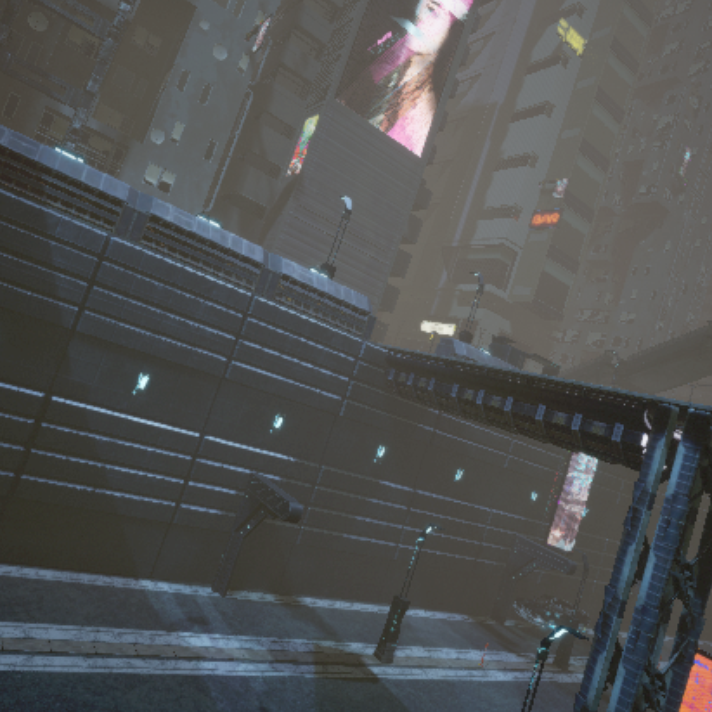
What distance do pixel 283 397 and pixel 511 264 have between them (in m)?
43.2

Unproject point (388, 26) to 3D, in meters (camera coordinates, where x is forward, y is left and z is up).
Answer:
(55.95, -3.25, 34.21)

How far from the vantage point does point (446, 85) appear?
4084 centimetres

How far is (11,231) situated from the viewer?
17.0m

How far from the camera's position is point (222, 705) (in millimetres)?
15904

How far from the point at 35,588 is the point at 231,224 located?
2445cm

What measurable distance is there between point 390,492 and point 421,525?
9.82ft

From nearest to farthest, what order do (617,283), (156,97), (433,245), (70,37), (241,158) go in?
(70,37) < (156,97) < (241,158) < (433,245) < (617,283)

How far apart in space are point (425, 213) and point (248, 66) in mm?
40950

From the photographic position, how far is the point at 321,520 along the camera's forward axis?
25807mm

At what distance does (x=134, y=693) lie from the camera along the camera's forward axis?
14.9m

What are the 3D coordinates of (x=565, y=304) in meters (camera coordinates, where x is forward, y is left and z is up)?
(61.57, -22.12, 5.79)

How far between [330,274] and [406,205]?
50.0ft

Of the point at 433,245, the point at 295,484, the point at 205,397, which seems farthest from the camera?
the point at 433,245

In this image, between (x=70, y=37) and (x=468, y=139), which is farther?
(x=468, y=139)

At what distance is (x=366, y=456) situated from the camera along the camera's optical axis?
88.9ft

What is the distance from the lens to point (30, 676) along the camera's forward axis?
13879mm

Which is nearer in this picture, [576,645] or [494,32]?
[576,645]

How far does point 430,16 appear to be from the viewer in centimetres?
5094

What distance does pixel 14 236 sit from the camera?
1708cm

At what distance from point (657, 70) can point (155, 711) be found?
8699cm

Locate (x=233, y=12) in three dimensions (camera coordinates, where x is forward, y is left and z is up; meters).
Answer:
(32.53, 7.68, 21.32)

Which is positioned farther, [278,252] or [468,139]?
[468,139]
